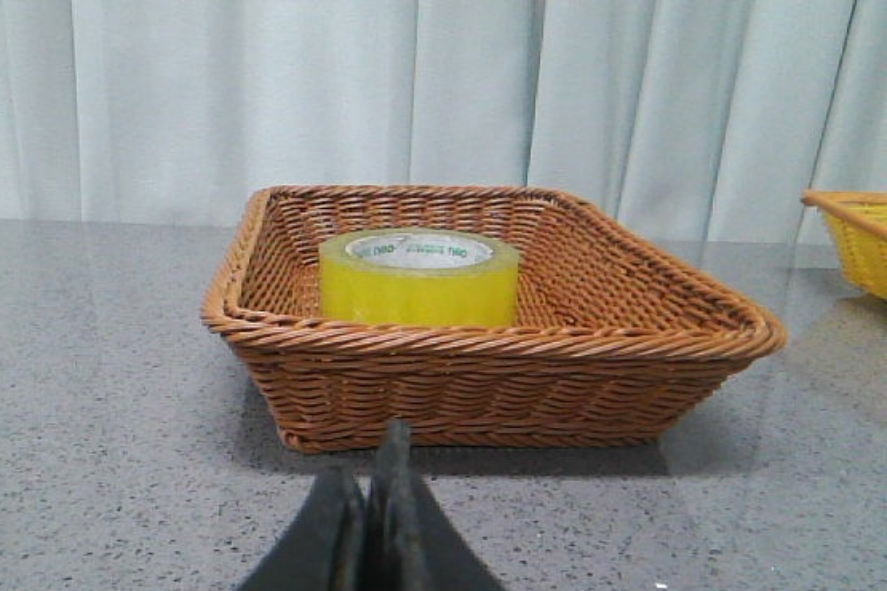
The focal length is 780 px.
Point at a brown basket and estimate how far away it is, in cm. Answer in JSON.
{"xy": [625, 336], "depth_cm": 30.7}
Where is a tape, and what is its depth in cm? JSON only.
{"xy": [433, 278], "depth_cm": 38.4}
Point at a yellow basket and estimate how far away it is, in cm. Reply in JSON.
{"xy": [852, 214], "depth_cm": 56.8}
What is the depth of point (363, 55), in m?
0.721
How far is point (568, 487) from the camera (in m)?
0.325
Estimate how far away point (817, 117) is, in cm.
76.0
